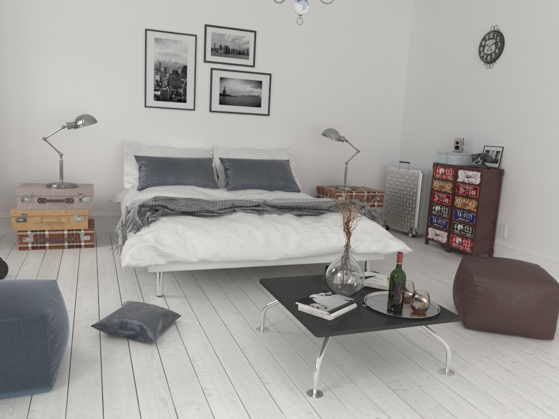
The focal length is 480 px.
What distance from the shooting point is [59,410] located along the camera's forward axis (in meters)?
2.01

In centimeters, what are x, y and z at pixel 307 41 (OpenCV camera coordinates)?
(33, -200, 576)

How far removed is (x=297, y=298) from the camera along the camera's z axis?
260cm

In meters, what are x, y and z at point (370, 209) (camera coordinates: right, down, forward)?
(0.78, 0.00, 4.18)

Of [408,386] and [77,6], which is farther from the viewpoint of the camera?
[77,6]

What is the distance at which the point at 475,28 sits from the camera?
17.0ft

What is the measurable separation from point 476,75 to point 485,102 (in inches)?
13.5

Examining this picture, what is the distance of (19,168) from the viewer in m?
4.90

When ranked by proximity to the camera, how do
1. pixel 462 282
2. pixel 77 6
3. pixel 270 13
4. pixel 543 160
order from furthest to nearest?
pixel 270 13 → pixel 77 6 → pixel 543 160 → pixel 462 282

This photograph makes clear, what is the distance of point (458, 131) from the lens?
5.43m

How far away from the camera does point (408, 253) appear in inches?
198

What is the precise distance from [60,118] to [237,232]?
270 centimetres

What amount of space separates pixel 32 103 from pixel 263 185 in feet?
8.05

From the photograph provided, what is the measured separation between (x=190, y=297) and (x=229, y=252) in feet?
1.44

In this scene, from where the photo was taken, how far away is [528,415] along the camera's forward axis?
216 cm

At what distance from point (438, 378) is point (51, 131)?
4.34 meters

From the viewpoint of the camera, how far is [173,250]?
3208mm

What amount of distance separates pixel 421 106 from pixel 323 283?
154 inches

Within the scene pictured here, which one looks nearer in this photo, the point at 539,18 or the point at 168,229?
the point at 168,229

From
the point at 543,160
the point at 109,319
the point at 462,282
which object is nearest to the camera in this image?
the point at 109,319

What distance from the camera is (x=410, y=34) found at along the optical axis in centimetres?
624

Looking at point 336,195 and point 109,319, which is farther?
point 336,195

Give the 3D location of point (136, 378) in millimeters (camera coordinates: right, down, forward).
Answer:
(-676, 803, 2294)
